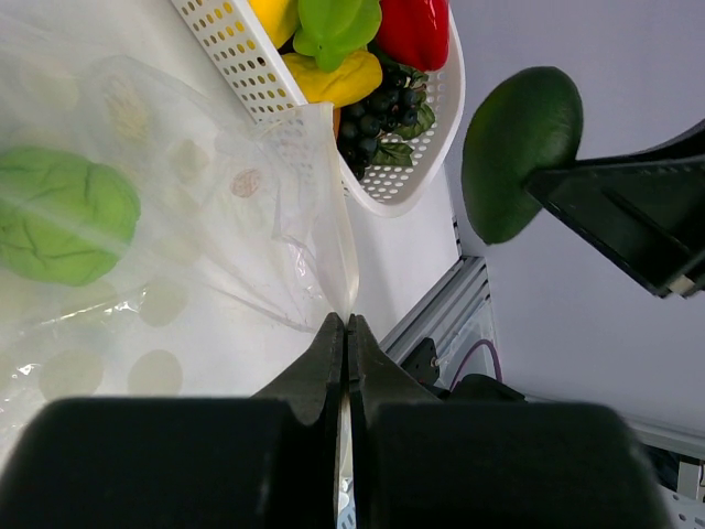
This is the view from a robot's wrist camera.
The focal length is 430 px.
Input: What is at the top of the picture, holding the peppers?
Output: It is a white plastic basket with holes in its sides.
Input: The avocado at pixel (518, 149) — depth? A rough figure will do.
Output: It's 8 inches away.
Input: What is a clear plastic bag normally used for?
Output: It is used for holding and carrying things such as food.
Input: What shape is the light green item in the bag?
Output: Roughly round.
